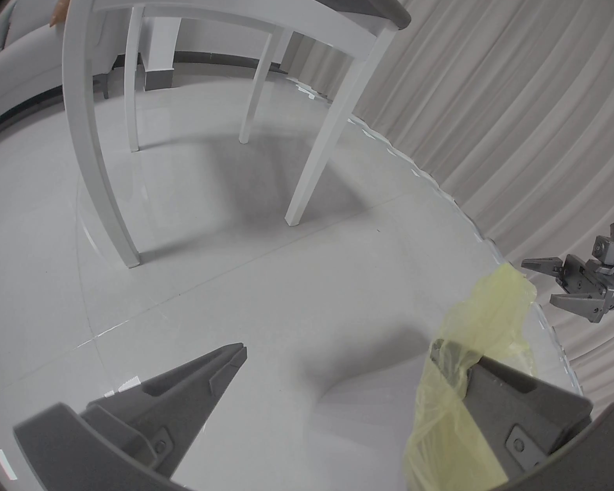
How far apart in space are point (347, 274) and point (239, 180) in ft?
1.172

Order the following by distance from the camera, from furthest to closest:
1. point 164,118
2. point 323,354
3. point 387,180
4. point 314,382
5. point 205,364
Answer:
point 387,180
point 164,118
point 323,354
point 314,382
point 205,364

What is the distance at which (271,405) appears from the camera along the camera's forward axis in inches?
9.78

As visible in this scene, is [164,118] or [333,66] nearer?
[164,118]

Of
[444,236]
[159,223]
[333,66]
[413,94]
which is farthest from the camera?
[333,66]

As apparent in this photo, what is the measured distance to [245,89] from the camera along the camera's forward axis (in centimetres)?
99.2

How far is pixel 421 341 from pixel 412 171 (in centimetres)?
103.0

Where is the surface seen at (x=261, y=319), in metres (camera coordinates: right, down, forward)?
(-0.077, 0.122, 0.326)

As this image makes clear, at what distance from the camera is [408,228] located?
25.75 inches

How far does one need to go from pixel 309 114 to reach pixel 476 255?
1165mm

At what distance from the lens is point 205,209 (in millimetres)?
417

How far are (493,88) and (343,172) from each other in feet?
3.368

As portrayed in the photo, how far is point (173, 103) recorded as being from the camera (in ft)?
2.134

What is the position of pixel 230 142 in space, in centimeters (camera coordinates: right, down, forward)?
(-25.0, -32.6, 59.9)

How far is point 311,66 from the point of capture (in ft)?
4.403

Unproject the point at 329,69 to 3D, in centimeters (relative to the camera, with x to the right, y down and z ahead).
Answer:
(12.9, -135.2, 125.4)

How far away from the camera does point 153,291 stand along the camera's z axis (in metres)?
0.287

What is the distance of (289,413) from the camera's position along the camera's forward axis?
0.814 ft

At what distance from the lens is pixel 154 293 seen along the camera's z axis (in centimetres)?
28.5

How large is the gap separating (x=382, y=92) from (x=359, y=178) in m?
0.887

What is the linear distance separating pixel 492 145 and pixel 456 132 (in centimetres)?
21.5

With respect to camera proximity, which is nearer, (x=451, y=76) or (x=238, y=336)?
(x=238, y=336)

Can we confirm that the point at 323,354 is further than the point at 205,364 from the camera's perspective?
Yes
